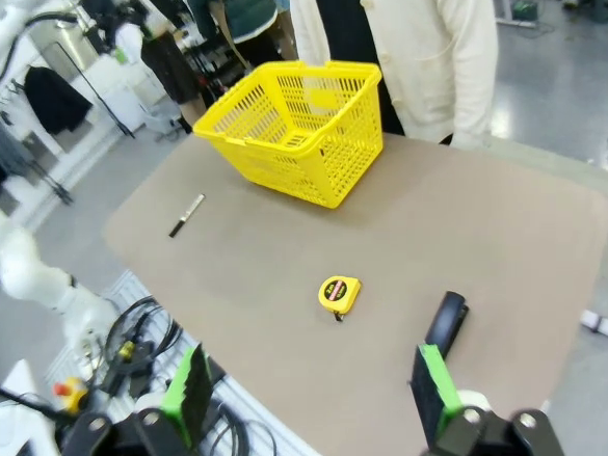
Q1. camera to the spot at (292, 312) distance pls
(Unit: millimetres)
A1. The spot at (292, 312) is at a depth of 664 mm.

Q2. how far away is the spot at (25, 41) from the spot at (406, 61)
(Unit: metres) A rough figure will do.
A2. distance from the spot at (406, 61) to the spot at (25, 41) is roughly 4.07 m

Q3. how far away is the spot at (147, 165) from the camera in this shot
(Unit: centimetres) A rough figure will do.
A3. The spot at (147, 165) lies at roughly 310 cm from the camera.

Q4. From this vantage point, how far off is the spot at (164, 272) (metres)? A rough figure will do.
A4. Looking through the camera, the spot at (164, 272) is about 0.92 m away.

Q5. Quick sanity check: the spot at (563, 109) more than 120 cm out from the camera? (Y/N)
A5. Y

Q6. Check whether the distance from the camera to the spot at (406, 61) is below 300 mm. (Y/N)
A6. N

